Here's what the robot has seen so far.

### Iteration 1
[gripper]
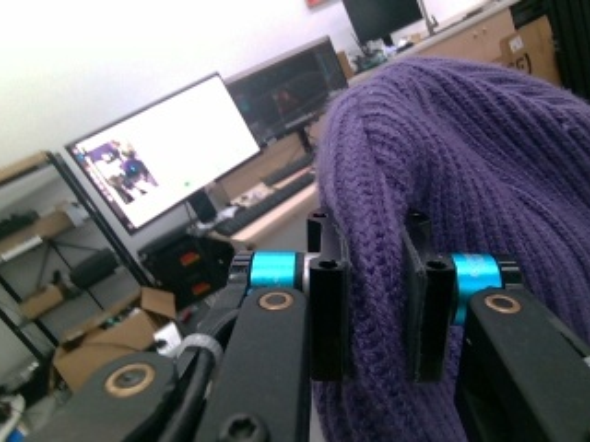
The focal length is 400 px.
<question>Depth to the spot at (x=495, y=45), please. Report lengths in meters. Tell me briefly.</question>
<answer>Somewhere near 2.90 m.</answer>
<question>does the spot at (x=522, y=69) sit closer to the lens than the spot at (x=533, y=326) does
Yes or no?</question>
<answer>No</answer>
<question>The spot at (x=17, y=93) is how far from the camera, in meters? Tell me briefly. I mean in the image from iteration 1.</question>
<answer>Approximately 2.53 m.</answer>

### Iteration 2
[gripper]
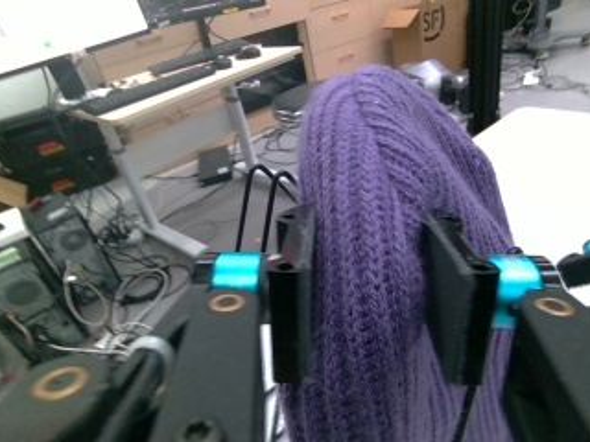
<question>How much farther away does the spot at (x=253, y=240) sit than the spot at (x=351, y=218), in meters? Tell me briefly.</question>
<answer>Around 1.62 m, I think.</answer>
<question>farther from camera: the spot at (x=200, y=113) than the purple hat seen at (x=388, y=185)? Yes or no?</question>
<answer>Yes</answer>
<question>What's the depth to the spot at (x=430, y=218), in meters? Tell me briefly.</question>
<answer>About 0.10 m.</answer>
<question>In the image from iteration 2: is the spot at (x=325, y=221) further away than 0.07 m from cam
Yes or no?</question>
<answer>Yes</answer>
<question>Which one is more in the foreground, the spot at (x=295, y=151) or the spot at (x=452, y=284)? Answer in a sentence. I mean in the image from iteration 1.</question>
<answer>The spot at (x=452, y=284) is closer.</answer>
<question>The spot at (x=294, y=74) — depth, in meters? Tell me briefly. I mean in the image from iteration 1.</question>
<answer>Approximately 1.79 m.</answer>
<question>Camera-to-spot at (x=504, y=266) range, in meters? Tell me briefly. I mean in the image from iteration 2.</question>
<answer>Close to 0.08 m.</answer>
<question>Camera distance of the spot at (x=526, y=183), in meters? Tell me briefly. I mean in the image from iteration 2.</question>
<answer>Around 0.47 m.</answer>
